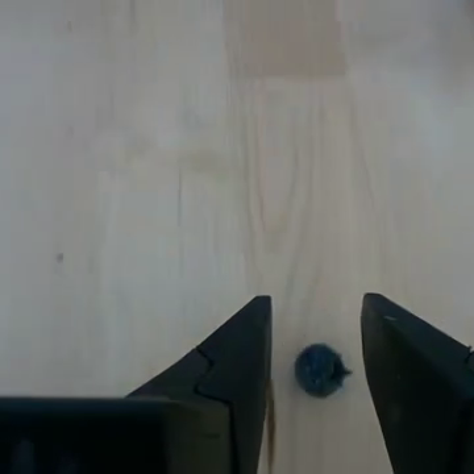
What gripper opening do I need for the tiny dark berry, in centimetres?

1.5 centimetres

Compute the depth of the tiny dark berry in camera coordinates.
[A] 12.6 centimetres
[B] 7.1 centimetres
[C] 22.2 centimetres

A

